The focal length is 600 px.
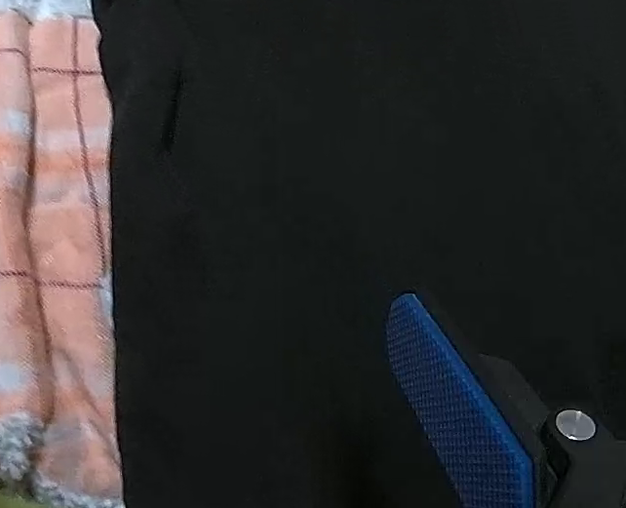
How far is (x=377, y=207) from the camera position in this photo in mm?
186

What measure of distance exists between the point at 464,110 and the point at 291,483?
14.1 centimetres

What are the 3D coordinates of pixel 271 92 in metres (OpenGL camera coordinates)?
(-0.013, 0.052, -0.189)

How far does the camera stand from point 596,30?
0.872 ft

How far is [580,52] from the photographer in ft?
0.833

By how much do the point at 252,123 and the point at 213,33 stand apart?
4.0 cm

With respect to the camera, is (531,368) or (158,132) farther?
(531,368)

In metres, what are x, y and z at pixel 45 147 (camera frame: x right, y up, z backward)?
(-0.082, 0.032, -0.170)

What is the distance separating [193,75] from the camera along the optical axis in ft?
0.590

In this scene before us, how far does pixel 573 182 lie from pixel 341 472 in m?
0.138

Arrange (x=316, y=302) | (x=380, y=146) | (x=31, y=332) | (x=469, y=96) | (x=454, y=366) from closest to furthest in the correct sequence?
1. (x=454, y=366)
2. (x=31, y=332)
3. (x=316, y=302)
4. (x=380, y=146)
5. (x=469, y=96)

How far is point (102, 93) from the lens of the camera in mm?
183

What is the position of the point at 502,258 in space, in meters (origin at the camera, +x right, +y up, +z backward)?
(0.064, -0.004, -0.194)

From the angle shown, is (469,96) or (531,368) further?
(469,96)

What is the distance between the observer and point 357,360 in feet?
0.548

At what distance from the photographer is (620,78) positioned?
255mm

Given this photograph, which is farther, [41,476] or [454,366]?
[41,476]

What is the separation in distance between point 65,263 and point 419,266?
0.105 metres

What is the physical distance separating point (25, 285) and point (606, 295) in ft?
0.632

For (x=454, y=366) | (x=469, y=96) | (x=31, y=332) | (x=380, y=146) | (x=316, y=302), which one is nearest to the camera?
(x=454, y=366)

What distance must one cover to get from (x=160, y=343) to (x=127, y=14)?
0.368 ft

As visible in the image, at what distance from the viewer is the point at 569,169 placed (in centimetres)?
22.1

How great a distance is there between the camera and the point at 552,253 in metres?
0.202
